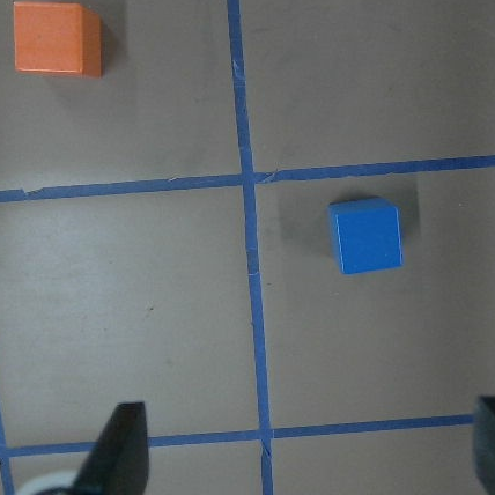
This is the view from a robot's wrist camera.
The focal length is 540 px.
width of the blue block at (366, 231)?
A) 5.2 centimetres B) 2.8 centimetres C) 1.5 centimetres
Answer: A
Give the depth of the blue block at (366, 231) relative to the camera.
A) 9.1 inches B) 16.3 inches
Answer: B
